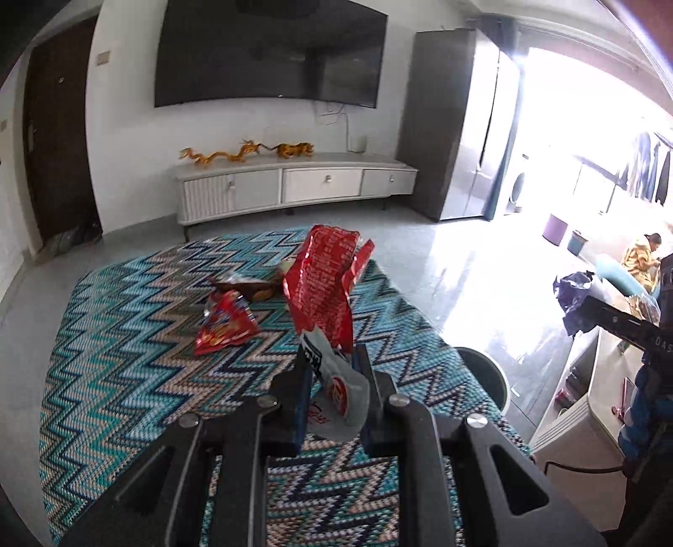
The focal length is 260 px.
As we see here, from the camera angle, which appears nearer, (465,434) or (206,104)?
(465,434)

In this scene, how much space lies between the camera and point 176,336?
0.29 meters

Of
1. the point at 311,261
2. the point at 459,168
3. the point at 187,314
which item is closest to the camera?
the point at 311,261

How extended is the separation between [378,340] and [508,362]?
0.96 meters

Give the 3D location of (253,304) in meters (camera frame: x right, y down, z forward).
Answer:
(-0.113, 0.031, 0.357)

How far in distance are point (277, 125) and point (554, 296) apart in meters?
2.31

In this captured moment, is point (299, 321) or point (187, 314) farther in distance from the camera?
point (187, 314)

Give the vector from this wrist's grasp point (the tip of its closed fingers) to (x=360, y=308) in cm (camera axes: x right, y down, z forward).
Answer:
(4.0, 0.2, 24.3)

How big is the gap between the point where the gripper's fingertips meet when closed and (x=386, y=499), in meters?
0.17

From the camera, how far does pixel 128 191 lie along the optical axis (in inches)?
45.56

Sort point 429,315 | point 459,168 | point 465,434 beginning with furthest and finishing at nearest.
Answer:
1. point 459,168
2. point 429,315
3. point 465,434

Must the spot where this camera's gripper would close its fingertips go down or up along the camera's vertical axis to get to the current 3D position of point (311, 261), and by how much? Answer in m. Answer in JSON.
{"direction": "up", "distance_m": 0.046}

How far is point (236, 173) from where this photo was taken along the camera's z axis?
1270 millimetres

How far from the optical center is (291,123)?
1.50 m

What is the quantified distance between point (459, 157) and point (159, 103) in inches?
81.55

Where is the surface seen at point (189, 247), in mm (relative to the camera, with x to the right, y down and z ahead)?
(-280, -70, 445)

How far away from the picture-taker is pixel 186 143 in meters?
1.20

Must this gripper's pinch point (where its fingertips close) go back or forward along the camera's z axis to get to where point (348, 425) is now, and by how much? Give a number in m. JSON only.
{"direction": "back", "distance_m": 0.048}

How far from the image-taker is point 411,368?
298 millimetres

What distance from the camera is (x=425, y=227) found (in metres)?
1.90

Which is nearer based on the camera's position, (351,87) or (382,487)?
(382,487)

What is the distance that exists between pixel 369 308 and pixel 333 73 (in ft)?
5.78

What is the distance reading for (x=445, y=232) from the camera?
6.203 feet

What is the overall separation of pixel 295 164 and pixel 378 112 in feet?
3.18

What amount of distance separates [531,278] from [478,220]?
97.5cm

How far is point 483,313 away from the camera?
1152 millimetres

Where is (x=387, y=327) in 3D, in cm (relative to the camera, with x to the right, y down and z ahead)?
(7.6, 6.1, 35.2)
